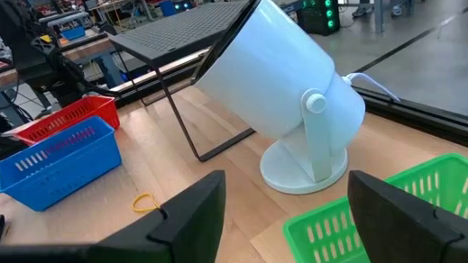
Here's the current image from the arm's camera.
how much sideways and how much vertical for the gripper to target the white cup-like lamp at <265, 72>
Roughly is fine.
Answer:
0.01 metres to the left, then 0.02 metres up
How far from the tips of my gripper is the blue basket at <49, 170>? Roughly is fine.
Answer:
Approx. 0.40 metres
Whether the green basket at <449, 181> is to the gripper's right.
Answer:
Yes
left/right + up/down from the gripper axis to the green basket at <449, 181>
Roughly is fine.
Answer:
0.14 metres to the right, then 0.06 metres down
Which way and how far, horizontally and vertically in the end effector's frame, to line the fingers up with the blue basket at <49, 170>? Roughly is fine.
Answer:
0.29 metres to the left, then 0.12 metres down
